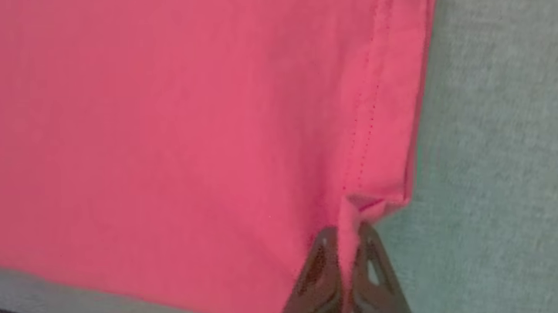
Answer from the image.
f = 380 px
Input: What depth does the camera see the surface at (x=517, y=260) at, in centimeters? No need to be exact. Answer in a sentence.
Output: The camera sees the surface at (x=517, y=260) at a depth of 14 centimeters.
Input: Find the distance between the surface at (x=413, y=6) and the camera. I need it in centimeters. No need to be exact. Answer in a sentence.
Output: The estimated depth of the surface at (x=413, y=6) from the camera is 14 centimeters.
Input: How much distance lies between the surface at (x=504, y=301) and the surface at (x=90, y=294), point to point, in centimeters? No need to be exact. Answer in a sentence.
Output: The surface at (x=90, y=294) lies at a distance from the surface at (x=504, y=301) of about 20 centimeters.
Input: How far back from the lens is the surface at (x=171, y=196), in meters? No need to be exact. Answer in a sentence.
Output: From where the picture was taken, the surface at (x=171, y=196) is about 0.17 meters away.
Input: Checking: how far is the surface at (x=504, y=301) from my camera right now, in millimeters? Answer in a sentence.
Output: The surface at (x=504, y=301) appears at a camera distance of 142 millimeters.
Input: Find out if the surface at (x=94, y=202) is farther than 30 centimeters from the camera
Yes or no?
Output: no
